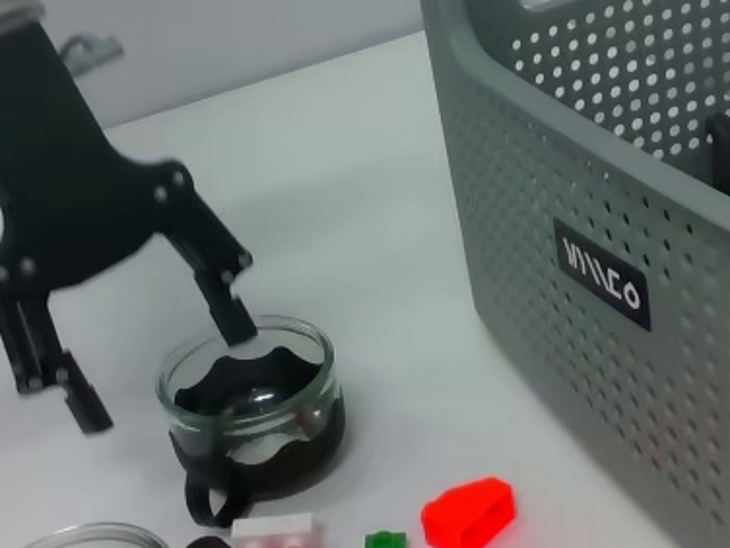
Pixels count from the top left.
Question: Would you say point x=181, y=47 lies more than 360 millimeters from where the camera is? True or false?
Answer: True.

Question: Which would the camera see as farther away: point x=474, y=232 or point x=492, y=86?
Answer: Point x=474, y=232.

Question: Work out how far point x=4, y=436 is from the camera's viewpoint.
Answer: 580 millimeters.

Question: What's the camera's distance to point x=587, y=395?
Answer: 460 millimeters.

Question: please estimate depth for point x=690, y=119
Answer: 611 millimeters.

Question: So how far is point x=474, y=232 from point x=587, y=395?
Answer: 101 millimeters.

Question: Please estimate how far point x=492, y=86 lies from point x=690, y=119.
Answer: 224 millimeters.

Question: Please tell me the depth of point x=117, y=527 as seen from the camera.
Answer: 430 millimeters.

